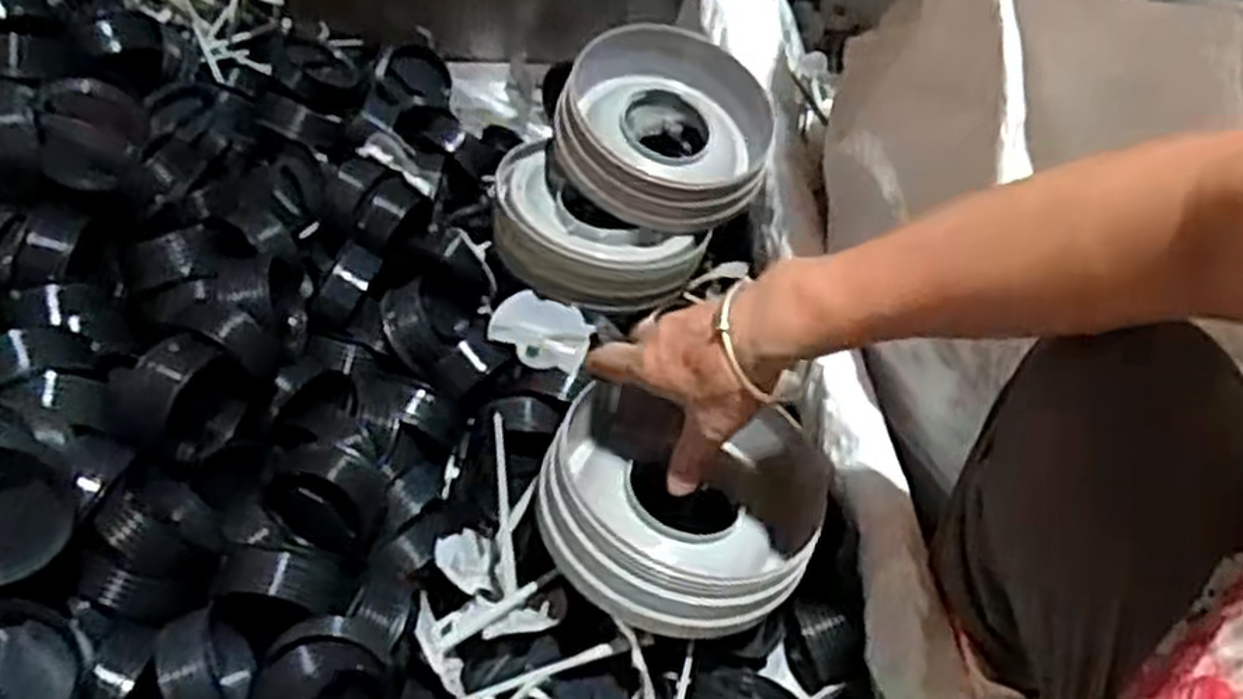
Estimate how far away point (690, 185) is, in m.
0.733
